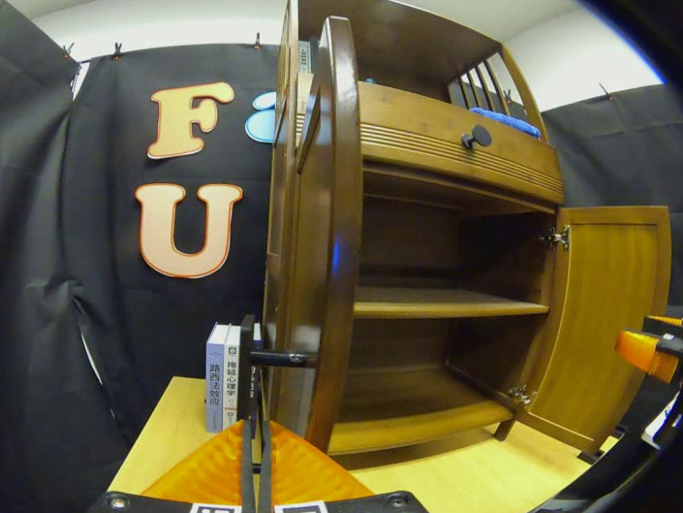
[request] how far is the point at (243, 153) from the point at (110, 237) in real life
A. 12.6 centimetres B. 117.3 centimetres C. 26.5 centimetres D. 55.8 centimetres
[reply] C.
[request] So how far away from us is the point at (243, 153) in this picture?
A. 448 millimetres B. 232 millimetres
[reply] A.
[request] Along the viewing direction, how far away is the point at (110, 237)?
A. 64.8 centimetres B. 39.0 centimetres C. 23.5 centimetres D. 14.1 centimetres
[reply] B.
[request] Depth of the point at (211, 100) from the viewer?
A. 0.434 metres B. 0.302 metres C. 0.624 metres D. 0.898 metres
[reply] A.
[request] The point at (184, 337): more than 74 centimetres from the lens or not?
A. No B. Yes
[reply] A.
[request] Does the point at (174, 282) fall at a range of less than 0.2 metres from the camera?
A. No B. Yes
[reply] A.
